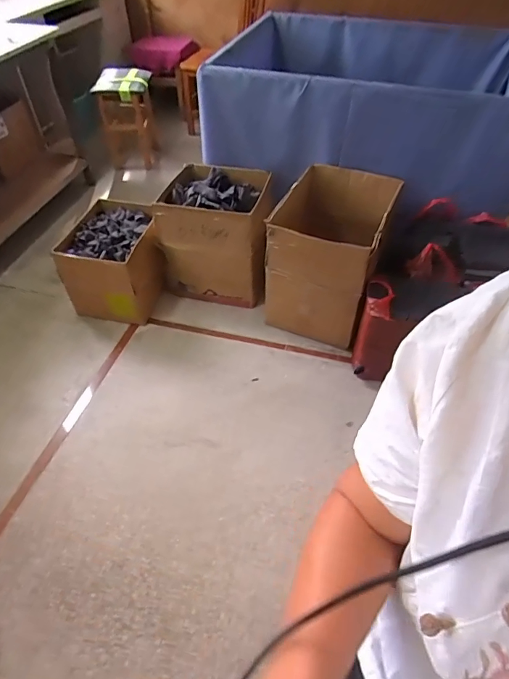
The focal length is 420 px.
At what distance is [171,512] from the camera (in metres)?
1.28

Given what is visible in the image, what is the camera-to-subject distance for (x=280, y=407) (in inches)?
59.51

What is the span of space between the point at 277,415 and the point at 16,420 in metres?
0.92

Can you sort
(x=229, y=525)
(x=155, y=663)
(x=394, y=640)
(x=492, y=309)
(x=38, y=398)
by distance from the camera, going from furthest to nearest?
(x=38, y=398) → (x=229, y=525) → (x=155, y=663) → (x=394, y=640) → (x=492, y=309)

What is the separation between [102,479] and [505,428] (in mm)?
1327

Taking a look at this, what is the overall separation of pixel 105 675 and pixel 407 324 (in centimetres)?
126.0

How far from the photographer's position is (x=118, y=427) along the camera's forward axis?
1.45 m

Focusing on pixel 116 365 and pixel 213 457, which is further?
pixel 116 365

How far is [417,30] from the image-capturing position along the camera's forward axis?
175.3 cm

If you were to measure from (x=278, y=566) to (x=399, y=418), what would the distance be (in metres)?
1.07

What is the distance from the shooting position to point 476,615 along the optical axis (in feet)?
0.80

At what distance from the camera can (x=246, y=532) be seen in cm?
124.6

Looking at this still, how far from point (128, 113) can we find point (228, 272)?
4.608ft

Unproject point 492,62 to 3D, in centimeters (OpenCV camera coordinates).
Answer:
(114.1, -132.5, 202.6)

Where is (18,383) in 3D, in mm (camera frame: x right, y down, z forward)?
(-891, 166, 1596)

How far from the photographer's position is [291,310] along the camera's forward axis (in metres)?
1.70

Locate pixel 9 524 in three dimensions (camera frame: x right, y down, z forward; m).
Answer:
(-0.731, 0.552, 1.259)

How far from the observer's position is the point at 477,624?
24.3 cm

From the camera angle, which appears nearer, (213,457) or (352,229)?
(213,457)

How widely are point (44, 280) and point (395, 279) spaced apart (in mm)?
1527

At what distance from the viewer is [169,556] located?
1.20 metres

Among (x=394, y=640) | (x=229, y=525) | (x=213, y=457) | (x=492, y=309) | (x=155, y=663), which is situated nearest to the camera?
(x=492, y=309)

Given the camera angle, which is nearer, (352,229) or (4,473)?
(4,473)
